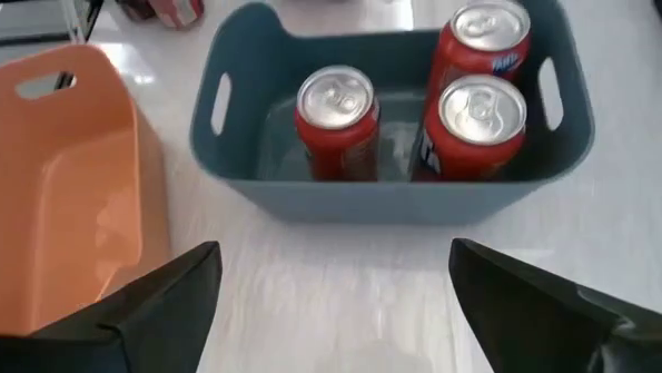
Question: How far is the dark blue plastic bin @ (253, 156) laterally from where the fingertips are (m)? Round it.
Answer: Left 0.07 meters

Question: how far is the red soda can @ (336, 101) off the gripper line vertically in the hand cam
Measure in m. Round it.
Answer: Up 0.03 meters

Question: In the direction the gripper is pointing, how far off is the dark blue plastic bin (m)? Round it.
Answer: 0.27 meters

Question: how much further does the gripper need to advance to be level with the red soda can @ (336, 101)
Measure in m. Round it.
Answer: 0.17 meters

